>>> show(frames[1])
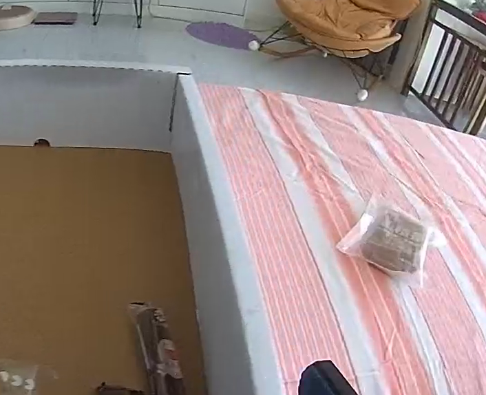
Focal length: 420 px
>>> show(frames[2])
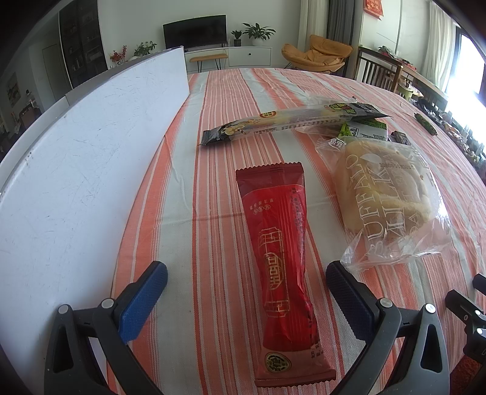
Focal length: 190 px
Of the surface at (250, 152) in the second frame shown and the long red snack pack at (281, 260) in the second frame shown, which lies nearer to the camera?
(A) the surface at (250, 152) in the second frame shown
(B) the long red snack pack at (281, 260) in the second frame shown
B
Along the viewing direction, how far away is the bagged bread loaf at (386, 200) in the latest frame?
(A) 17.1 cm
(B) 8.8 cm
B
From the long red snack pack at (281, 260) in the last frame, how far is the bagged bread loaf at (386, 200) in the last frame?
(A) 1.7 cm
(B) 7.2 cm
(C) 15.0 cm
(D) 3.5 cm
B
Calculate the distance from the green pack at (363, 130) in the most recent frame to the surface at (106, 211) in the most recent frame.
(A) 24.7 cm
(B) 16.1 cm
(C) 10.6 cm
A
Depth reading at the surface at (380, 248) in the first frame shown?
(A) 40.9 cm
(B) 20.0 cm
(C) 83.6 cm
A
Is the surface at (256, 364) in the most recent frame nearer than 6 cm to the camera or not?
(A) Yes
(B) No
B
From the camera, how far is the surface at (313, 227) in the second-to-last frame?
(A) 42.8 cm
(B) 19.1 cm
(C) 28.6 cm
A
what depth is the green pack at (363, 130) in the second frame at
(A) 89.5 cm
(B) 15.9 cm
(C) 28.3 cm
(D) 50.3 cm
B
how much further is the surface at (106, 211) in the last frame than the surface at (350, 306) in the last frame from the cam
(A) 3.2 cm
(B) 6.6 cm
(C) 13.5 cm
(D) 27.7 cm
A
